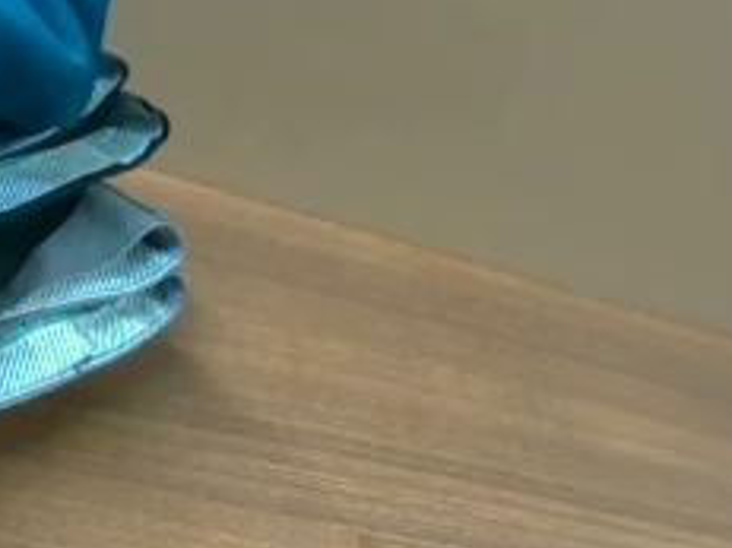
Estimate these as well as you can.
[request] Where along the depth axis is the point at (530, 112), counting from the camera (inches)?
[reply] About 23.8 inches
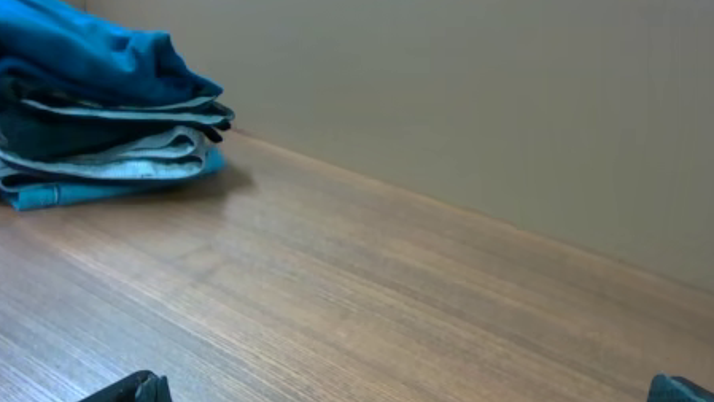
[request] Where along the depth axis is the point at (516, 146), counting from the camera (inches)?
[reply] About 23.4 inches
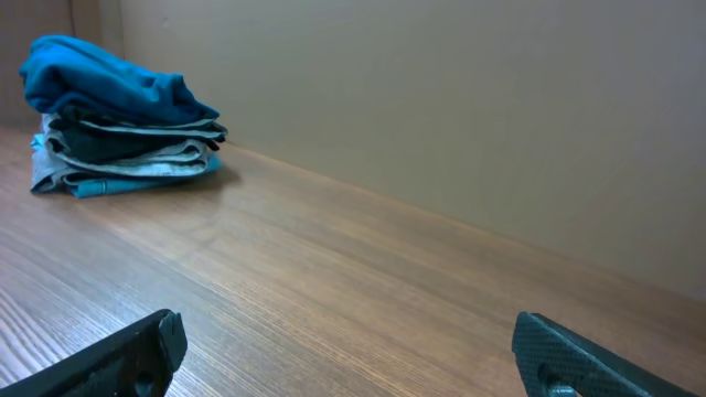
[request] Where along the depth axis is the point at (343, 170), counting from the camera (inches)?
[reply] About 27.6 inches
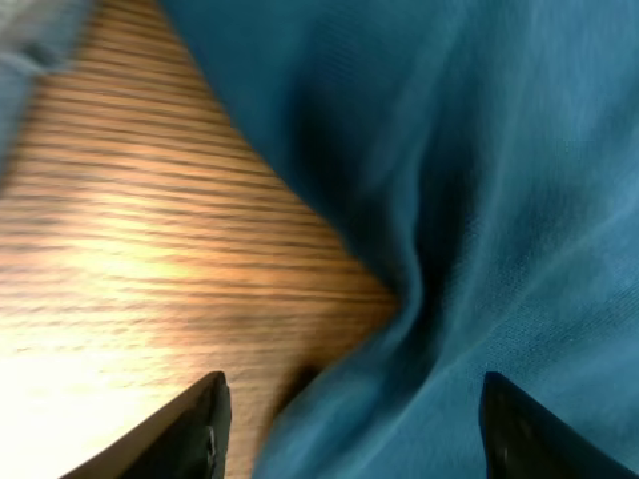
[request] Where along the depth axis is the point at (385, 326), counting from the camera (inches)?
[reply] About 5.0 inches
